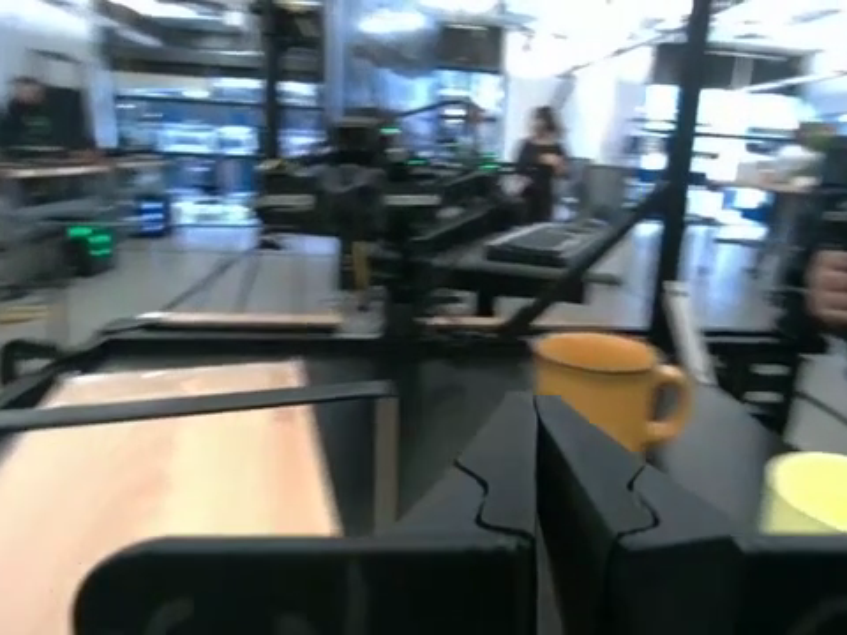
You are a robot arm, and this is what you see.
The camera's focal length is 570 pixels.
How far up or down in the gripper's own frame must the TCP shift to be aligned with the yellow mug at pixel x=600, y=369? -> 13.0 cm down
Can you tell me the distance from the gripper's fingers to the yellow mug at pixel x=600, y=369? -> ~34.6 cm
